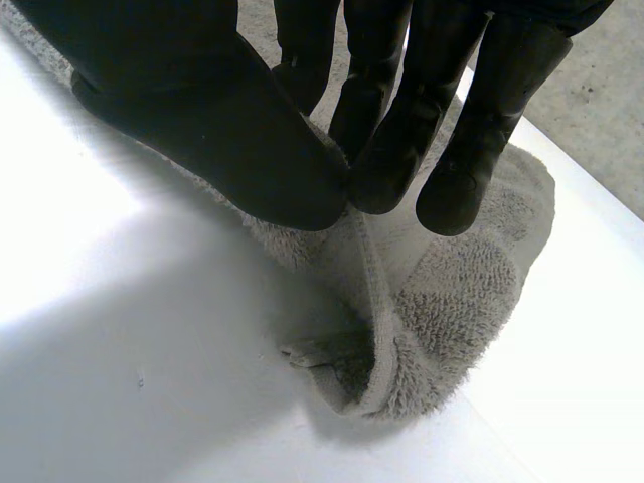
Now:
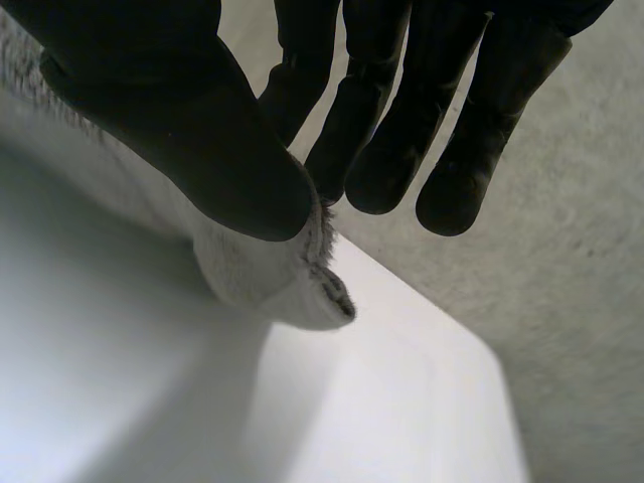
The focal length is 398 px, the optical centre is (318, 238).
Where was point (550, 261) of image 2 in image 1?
out of view
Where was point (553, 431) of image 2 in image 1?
out of view
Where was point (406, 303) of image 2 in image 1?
out of view
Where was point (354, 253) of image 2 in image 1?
[626, 214]
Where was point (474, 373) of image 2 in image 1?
out of view
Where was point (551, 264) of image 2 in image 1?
out of view
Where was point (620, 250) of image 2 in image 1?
out of view
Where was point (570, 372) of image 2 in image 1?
out of view
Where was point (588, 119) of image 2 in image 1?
out of view
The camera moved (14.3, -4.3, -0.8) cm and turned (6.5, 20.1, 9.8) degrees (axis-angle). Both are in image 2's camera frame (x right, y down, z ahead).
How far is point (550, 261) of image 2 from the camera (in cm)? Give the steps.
Same point in image 1: out of view, so can't triangulate
Depth by eye ≈ 59.4 cm
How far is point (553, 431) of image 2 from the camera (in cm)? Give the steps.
Same point in image 1: out of view, so can't triangulate
Depth by eye ≈ 66.3 cm
